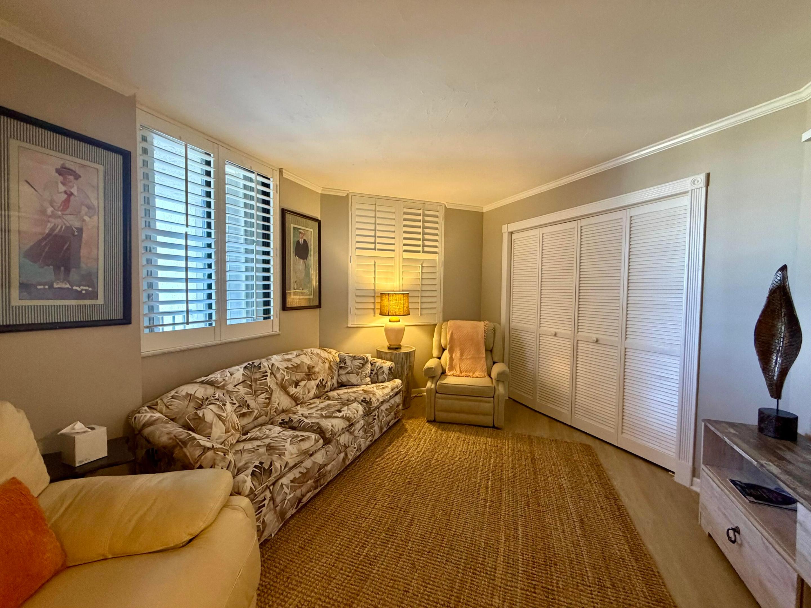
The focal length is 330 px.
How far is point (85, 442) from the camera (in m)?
1.49
